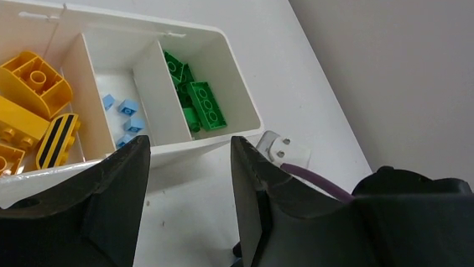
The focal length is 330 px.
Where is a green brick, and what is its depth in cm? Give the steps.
Location: (211, 119)
Endpoints: (195, 82), (215, 128)
Apparent span = √((215 - 195)² + (128 - 82)²) = 50 px
Real span ≈ 6.3 cm
Depth = focal length × real span / apparent span = 330 × 6.3 / 50 = 41.6 cm
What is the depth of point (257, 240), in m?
0.082
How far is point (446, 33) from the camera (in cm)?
65.0
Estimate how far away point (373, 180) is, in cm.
22.0
